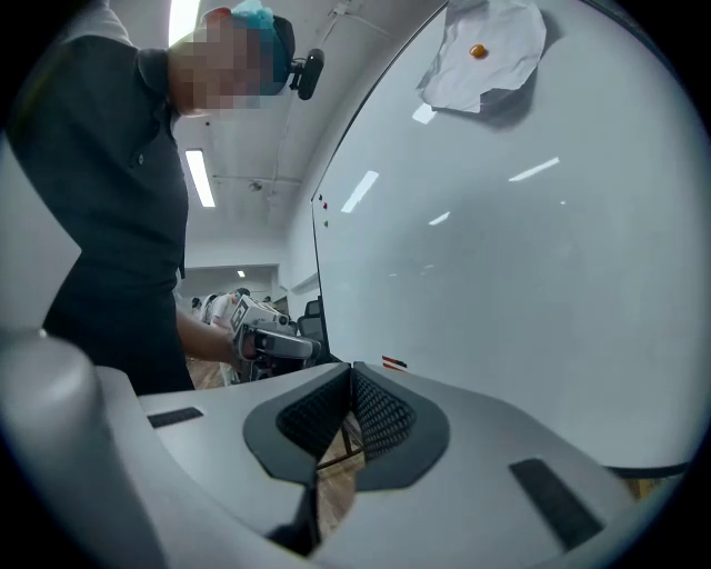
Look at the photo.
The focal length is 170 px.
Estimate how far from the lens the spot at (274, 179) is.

The depth is 2.126 meters.

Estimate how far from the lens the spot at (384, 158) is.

The depth is 0.368 meters.

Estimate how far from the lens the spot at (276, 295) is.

The depth is 4.030 meters.

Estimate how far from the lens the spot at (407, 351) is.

The depth is 0.375 meters.

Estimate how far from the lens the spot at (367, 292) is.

The depth is 0.505 meters.

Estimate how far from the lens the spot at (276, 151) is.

The depth is 1.666 meters.

